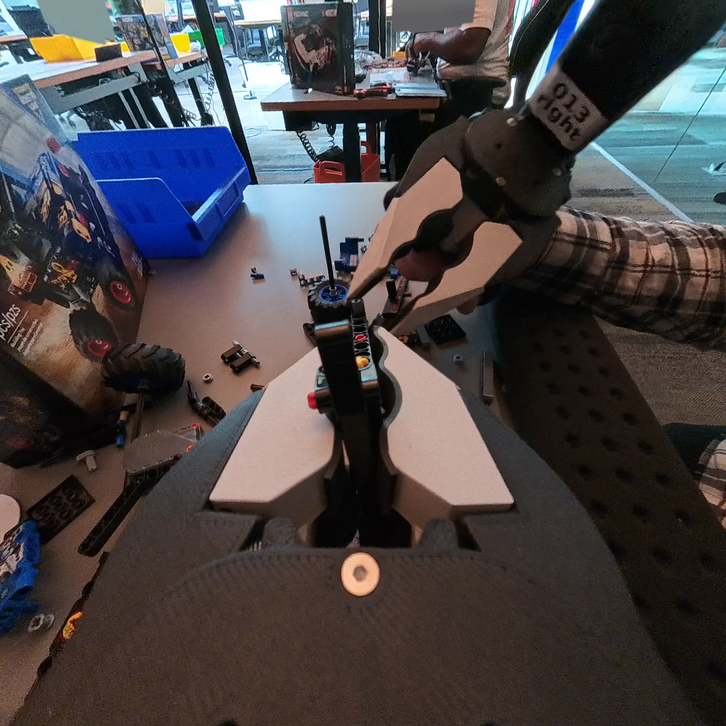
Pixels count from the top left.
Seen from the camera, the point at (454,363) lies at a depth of 27.9 centimeters.
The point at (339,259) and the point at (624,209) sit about 245.1 centimeters from each other.
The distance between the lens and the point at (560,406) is 22.0 centimeters.
